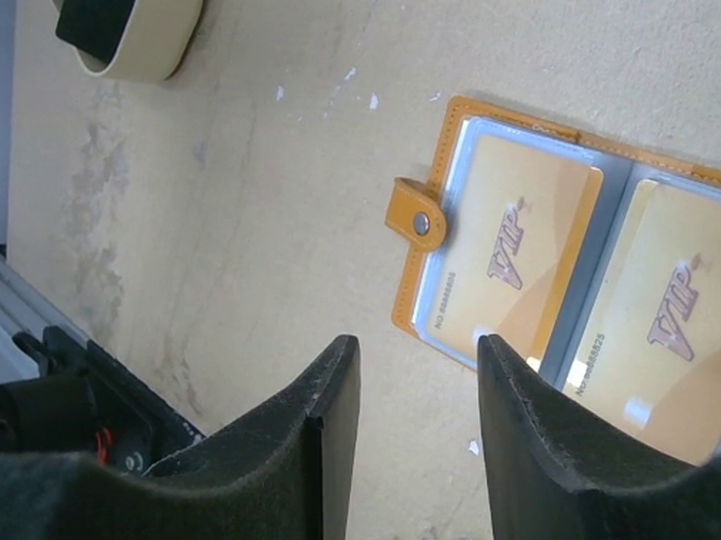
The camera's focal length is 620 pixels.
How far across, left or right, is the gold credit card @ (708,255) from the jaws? Right by 9.0 cm.
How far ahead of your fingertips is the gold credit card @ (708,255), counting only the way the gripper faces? Approx. 4.5 cm.
